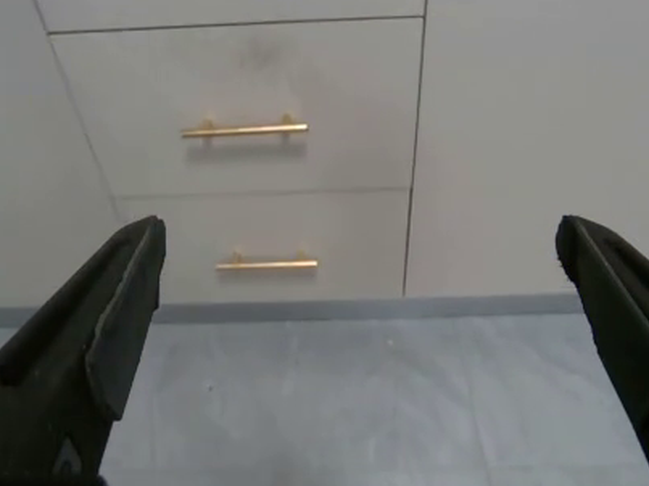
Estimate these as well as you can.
Input: depth from camera for the spot at <218, 140>
Answer in metres.
Output: 0.674 m
Input: Camera-wise, the spot at <580, 335> or the spot at <268, 32>, which is closer?
Output: The spot at <268, 32>
Input: What is the depth value of the spot at <303, 195> in metres?
Output: 0.734 m
Input: depth from camera for the spot at <0, 110>
Answer in metres.
Output: 0.653 m
Input: Which is at a greater distance from the camera, the spot at <472, 113> or the spot at <268, 309>?
Output: The spot at <268, 309>
Input: How far apart are the spot at <218, 140> and the spot at <472, 113> in real space, point to point in metres?
Output: 0.318 m
